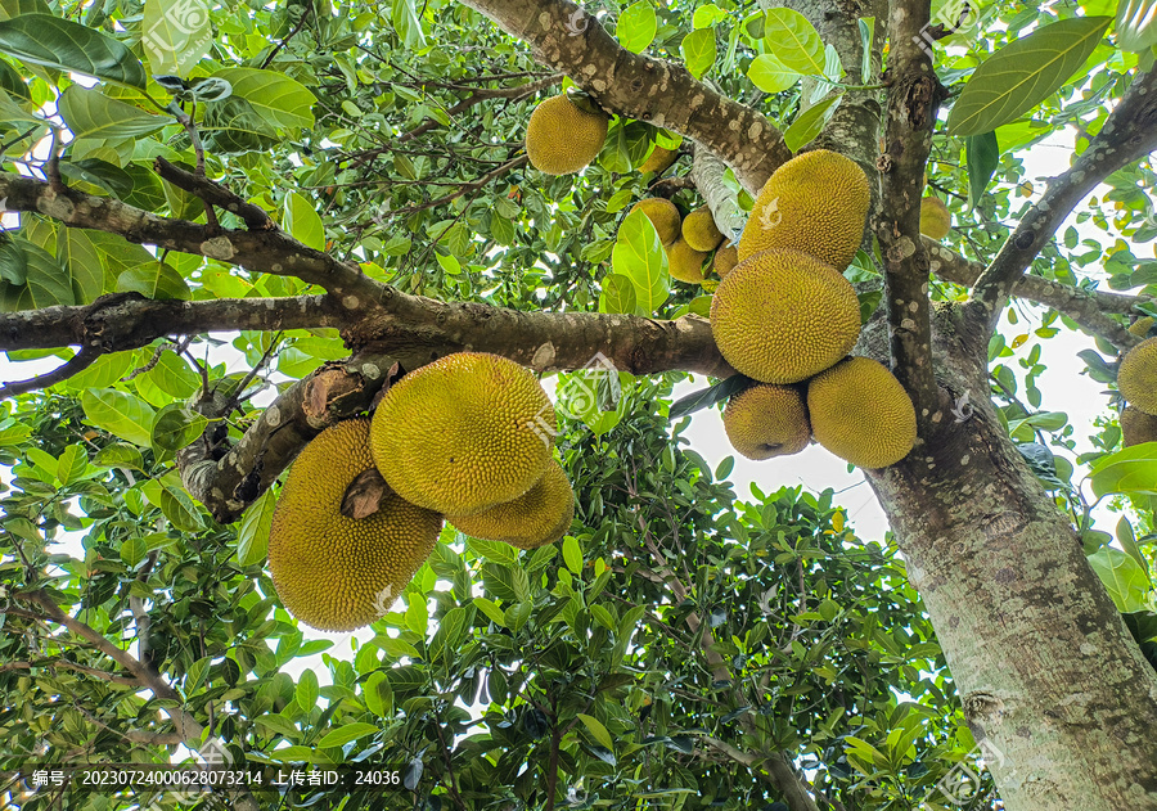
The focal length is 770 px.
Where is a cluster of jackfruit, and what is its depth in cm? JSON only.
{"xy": [806, 324], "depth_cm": 156.5}
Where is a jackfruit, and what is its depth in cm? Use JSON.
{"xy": [343, 545], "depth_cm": 126.7}
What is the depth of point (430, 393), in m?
1.216
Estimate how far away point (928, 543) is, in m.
1.607
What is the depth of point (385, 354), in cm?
133.8
